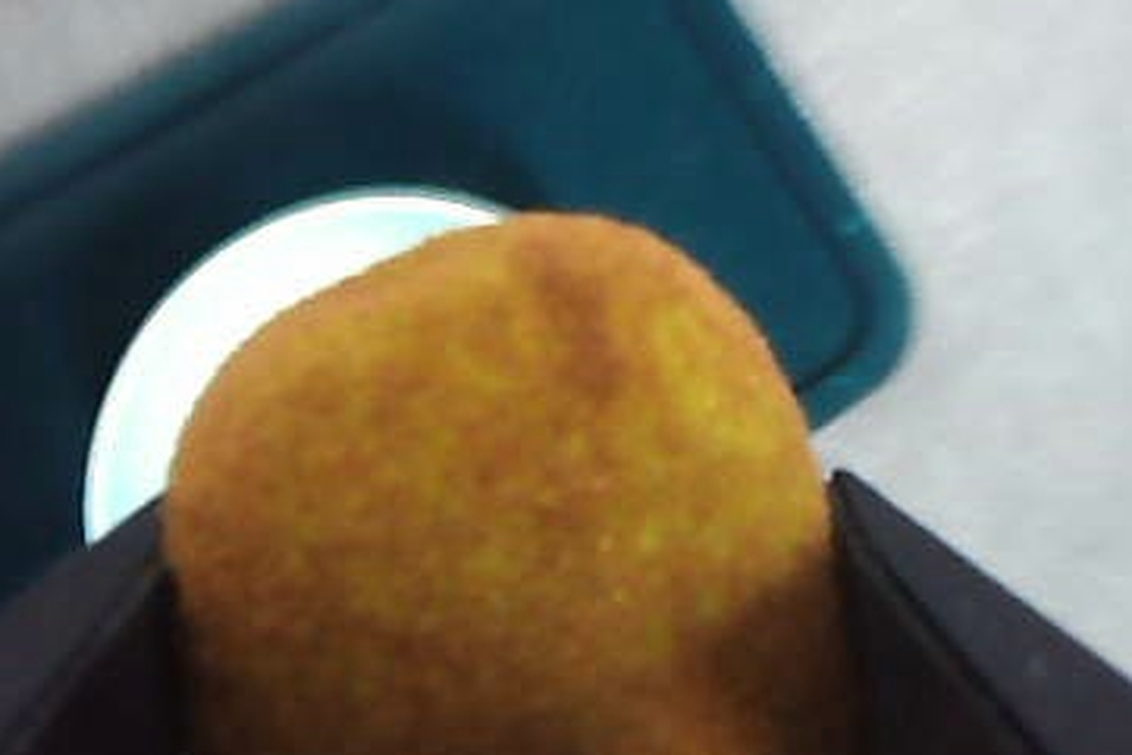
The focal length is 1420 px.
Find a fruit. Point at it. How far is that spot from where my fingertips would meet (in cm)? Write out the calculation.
Where the fingertips would meet: pixel (530, 519), depth: about 12.3 cm
Fruit: pixel (500, 512), depth: about 9.3 cm
Forward = object depth - fingertip depth = 9.3 - 12.3 = -3.0 cm
Right of the fingertips: about -0.2 cm
Down from the fingertips: about -0.8 cm
Straight-line distance = sqrt(forward^2 + right^2 + down^2) = sqrt((-3.0)^2 + (-0.2)^2 + (-0.8)^2) = 3.1 cm
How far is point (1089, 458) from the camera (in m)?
0.38
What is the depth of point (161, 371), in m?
0.30
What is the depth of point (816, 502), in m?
0.11
